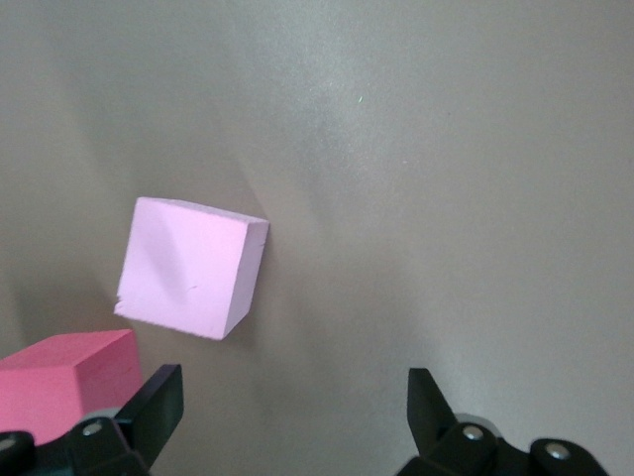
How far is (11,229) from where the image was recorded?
0.261 meters

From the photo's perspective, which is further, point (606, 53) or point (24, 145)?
point (24, 145)

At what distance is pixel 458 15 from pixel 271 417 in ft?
0.949

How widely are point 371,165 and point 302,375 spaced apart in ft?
0.484

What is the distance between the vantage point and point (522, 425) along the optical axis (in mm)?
256

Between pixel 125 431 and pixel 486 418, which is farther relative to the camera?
pixel 486 418

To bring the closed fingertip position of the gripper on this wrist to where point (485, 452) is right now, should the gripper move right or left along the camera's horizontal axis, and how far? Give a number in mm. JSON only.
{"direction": "right", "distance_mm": 52}

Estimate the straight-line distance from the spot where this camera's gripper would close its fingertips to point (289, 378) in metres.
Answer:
0.102

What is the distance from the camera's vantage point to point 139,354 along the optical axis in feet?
0.866

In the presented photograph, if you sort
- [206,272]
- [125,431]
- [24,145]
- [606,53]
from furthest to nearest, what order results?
1. [24,145]
2. [606,53]
3. [206,272]
4. [125,431]

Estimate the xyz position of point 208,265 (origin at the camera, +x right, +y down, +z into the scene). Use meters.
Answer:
(-0.057, 0.012, 0.196)

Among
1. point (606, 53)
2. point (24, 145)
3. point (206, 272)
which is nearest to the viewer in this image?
point (206, 272)

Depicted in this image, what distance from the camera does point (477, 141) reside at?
24.2 cm

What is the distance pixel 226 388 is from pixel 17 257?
17.1 centimetres

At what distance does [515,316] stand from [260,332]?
0.170 metres

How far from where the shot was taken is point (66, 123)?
0.831ft

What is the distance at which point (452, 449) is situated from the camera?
0.318ft

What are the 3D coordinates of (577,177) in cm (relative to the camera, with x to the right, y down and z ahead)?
(16.3, -4.1, 24.1)

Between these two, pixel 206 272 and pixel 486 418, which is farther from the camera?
pixel 486 418

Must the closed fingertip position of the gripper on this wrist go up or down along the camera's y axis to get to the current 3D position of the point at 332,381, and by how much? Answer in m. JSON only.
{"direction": "down", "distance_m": 0.032}

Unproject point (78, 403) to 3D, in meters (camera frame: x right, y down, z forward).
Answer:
(-0.132, 0.088, 0.207)

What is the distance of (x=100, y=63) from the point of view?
249 mm

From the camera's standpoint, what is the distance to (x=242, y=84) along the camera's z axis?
0.807ft

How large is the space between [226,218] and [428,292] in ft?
0.456

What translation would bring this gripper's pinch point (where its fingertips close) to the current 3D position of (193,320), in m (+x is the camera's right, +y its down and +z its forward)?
(-0.055, -0.022, 0.035)

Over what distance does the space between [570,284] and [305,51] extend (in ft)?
0.744

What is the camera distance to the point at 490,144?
242mm
